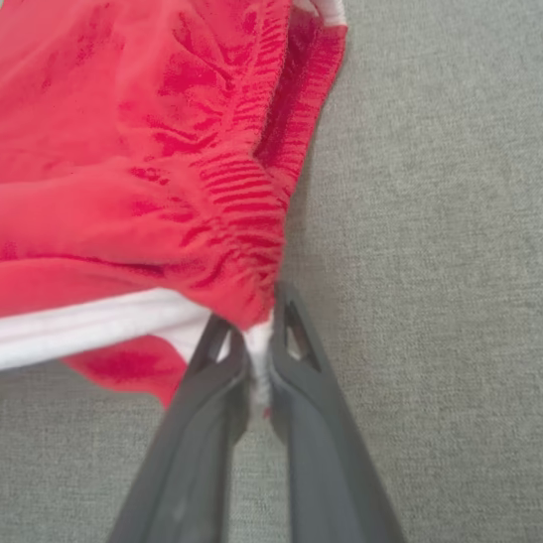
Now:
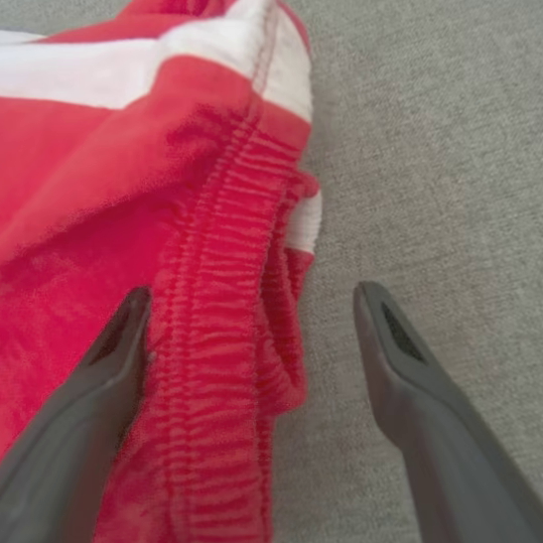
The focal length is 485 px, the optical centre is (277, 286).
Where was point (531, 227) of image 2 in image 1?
[499, 47]
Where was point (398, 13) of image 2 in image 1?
out of view
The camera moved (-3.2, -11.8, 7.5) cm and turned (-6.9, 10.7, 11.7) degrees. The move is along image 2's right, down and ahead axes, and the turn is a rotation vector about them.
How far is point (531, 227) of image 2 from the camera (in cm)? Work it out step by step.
Match in image 1: (499, 47)
Lens distortion: small
With the camera's turn undone = (499, 47) rotated by (6.9, -10.7, -11.7) degrees = (351, -46)
Disparity in y = -46 − 227 = -273 px
Pixels from centre = -46 − 286 = -332 px
Depth = (focal length × move down − pixels from centre × move ahead) ÷ disparity = (485 × (-11.8) − (-332) × 7.5) ÷ (-273) = (-5723 − (-2490)) ÷ (-273) = -3233 ÷ (-273) = 11.8 cm
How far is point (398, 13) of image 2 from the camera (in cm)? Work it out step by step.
Match in image 1: out of view, so can't triangulate
Depth by eye ≈ 13.9 cm
